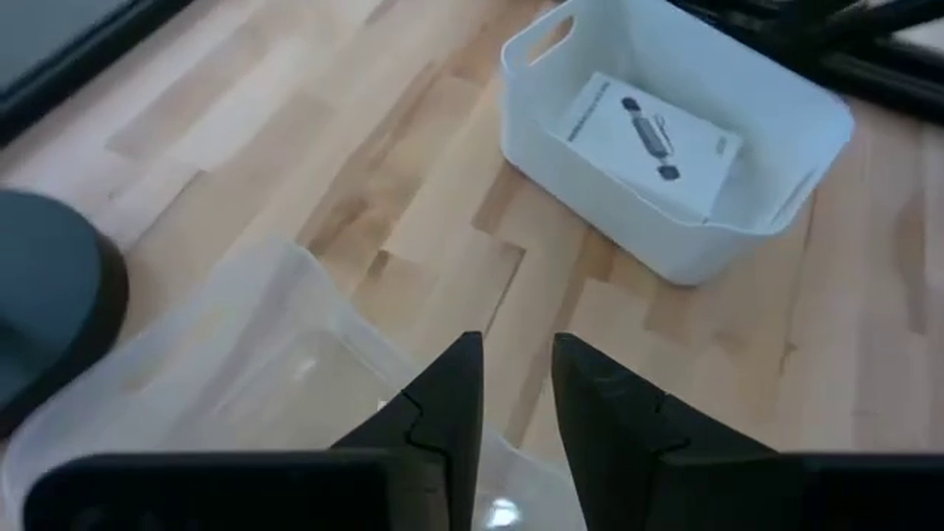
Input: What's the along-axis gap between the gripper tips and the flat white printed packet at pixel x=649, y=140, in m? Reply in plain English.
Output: Ignoring sideways offset, the flat white printed packet at pixel x=649, y=140 is ahead of the fingertips along the tool axis by 0.250 metres.
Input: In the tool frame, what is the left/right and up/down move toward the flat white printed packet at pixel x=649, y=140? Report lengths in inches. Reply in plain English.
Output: To line the gripper up with the flat white printed packet at pixel x=649, y=140 in its own frame, it should move 4.4 inches right and 1.0 inches up.
